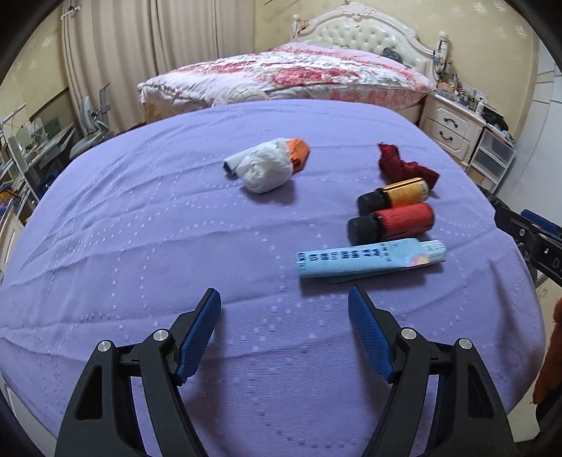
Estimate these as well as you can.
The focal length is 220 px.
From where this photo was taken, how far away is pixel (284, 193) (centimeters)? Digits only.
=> 18.0
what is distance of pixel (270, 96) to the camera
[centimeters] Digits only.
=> 48.1
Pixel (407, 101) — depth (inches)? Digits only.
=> 39.5
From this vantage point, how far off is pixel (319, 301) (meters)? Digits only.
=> 0.122
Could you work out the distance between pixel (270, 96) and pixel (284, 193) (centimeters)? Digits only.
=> 44.9
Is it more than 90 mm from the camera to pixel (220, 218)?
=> Yes
